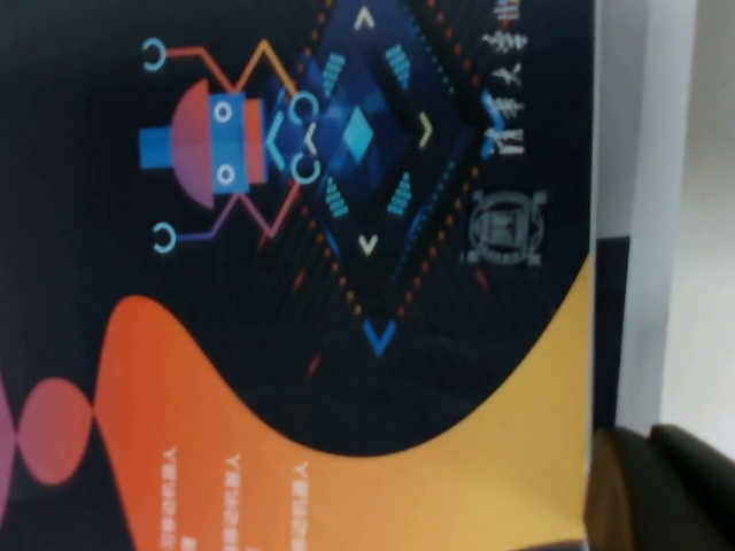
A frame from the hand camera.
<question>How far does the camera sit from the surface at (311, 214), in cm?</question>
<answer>The depth is 14.8 cm.</answer>
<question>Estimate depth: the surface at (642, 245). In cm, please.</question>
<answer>I'd say 13.5 cm.</answer>
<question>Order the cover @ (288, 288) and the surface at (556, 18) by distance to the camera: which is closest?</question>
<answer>Looks like the surface at (556, 18).</answer>
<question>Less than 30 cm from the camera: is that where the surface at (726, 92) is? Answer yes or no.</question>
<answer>Yes</answer>
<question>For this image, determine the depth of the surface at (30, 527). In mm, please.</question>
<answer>I'd estimate 177 mm.</answer>
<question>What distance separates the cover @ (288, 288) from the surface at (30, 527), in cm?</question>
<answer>They're about 9.4 cm apart.</answer>
